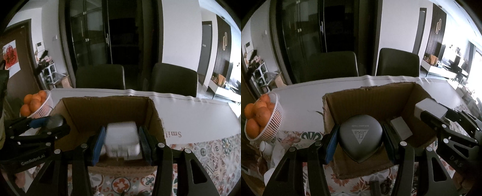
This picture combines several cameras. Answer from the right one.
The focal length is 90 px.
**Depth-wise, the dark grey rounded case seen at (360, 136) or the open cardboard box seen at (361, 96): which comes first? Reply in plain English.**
The dark grey rounded case, it seems.

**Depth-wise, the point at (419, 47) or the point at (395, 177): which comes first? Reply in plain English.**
The point at (395, 177), it seems.

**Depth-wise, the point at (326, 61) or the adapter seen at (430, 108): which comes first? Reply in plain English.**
The adapter seen at (430, 108), it seems.

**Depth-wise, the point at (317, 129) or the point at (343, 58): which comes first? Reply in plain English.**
The point at (317, 129), it seems.

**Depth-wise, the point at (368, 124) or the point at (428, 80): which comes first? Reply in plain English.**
The point at (368, 124), it seems.

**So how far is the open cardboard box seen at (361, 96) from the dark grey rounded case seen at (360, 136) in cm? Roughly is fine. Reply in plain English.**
About 11 centimeters, straight-line.

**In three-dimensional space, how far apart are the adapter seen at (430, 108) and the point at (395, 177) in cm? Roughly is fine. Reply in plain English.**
About 21 centimeters apart.

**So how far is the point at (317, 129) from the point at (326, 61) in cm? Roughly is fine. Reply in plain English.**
I get 37 centimeters.

